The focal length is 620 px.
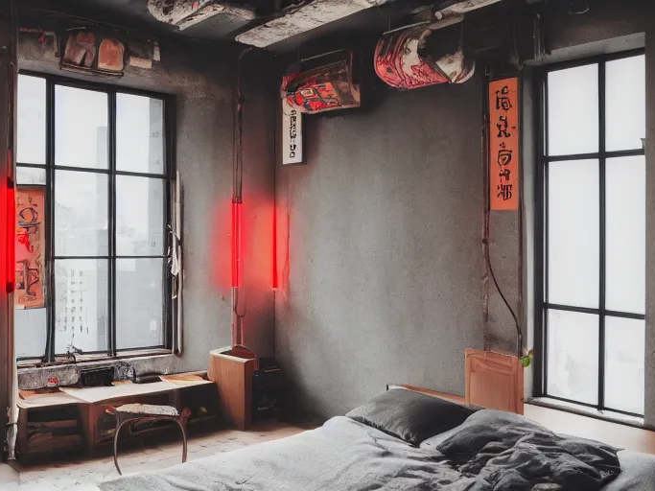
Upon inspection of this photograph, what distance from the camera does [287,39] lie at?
6.13 m

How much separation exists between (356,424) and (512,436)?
111cm

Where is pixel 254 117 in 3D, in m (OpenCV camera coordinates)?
(-0.79, -1.38, 6.67)

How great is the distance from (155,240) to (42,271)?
116cm

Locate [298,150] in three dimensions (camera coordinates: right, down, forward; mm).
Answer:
(-298, -985, 6413)

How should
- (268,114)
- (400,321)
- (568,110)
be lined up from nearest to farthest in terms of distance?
1. (568,110)
2. (400,321)
3. (268,114)

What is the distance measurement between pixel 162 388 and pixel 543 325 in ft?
11.0

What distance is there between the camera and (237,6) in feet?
14.8

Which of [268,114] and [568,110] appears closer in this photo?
[568,110]

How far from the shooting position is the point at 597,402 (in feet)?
14.6

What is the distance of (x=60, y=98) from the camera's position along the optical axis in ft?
18.7

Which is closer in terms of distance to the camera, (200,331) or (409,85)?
(409,85)

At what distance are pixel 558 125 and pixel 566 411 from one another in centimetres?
209

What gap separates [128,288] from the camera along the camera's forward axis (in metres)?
6.11

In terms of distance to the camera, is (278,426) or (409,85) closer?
(409,85)

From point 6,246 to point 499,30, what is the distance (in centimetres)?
422

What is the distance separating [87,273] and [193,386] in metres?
1.47

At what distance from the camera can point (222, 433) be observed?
587 centimetres

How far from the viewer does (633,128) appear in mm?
4251

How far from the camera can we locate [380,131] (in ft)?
18.7

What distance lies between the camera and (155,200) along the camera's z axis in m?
6.32

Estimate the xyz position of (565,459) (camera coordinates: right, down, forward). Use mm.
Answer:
(1240, 1118, 3269)

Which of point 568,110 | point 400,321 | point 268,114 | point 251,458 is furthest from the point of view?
point 268,114
